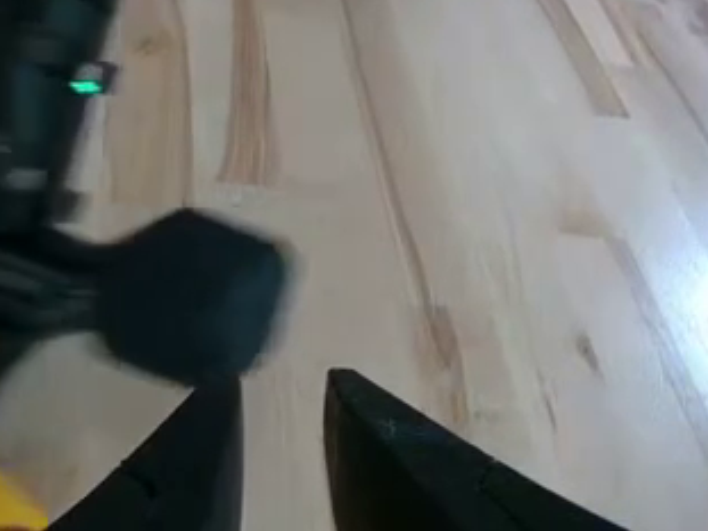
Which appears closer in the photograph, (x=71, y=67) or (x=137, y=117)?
(x=71, y=67)

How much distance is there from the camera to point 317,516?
10.14 inches

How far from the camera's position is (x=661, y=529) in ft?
0.977

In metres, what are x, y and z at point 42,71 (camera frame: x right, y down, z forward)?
(-0.077, -0.048, 0.174)

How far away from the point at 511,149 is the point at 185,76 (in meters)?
0.179

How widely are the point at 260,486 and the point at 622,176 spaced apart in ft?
0.914

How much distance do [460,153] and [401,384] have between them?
152 mm

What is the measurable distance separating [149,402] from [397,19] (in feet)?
1.009

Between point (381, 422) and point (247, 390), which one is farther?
point (247, 390)

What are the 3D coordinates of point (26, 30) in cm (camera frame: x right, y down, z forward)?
(-7.7, -5.5, 16.5)

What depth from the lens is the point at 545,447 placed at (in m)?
0.305

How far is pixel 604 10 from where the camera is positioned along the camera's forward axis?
549 mm

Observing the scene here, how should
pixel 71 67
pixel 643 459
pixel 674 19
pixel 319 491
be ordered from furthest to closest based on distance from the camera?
1. pixel 674 19
2. pixel 643 459
3. pixel 319 491
4. pixel 71 67

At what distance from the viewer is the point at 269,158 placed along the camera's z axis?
1.192 ft

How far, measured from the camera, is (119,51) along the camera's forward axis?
0.383m

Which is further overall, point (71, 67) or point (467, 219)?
point (467, 219)

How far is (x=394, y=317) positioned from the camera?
324 mm

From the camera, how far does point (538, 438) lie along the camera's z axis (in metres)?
0.307

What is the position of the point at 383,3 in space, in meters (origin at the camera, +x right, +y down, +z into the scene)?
(0.016, -0.165, 0.481)

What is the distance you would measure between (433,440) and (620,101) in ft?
1.438

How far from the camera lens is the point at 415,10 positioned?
1.597ft

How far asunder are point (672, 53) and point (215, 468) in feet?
1.764

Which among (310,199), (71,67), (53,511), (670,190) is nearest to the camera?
(71,67)
